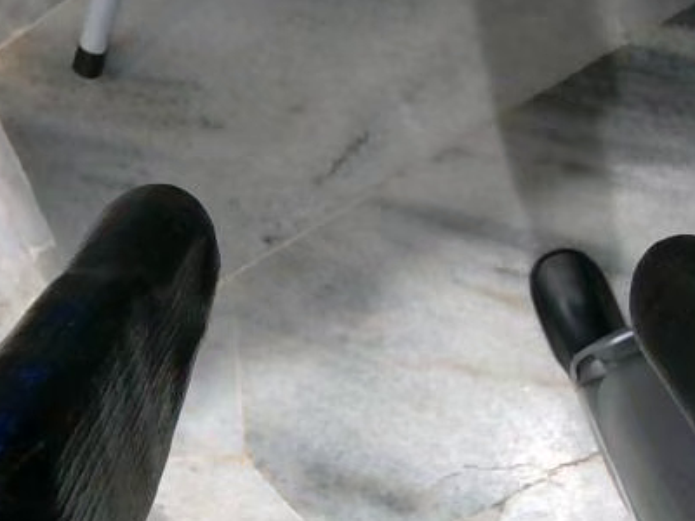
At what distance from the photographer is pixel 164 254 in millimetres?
85

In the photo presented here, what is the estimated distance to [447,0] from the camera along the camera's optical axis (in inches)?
23.97

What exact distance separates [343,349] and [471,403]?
0.130 meters

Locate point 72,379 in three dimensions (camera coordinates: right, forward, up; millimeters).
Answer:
(-24, 65, -10)

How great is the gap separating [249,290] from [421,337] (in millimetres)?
170

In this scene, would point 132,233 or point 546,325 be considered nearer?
point 132,233

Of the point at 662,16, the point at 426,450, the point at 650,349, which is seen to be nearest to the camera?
the point at 650,349

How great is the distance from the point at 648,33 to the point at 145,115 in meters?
0.469

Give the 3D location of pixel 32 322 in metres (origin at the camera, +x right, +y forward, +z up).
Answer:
(-0.031, 0.071, -0.006)

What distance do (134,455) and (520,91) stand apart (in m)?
0.587

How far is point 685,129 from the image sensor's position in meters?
0.591

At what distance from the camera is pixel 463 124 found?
0.623 metres

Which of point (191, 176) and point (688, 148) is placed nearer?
point (688, 148)

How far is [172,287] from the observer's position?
83mm

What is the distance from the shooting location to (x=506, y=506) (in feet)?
2.201

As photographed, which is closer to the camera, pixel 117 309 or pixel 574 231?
pixel 117 309

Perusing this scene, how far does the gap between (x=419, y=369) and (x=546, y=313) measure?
0.131 meters

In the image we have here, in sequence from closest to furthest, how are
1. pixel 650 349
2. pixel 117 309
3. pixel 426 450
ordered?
pixel 117 309
pixel 650 349
pixel 426 450

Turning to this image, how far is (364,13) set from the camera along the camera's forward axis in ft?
2.050

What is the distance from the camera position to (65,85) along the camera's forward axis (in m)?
0.695

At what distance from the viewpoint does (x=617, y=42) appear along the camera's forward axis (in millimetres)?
589

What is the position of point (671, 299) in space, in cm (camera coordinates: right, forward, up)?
(4.3, 9.2, -0.5)

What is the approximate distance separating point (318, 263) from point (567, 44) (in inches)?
11.78
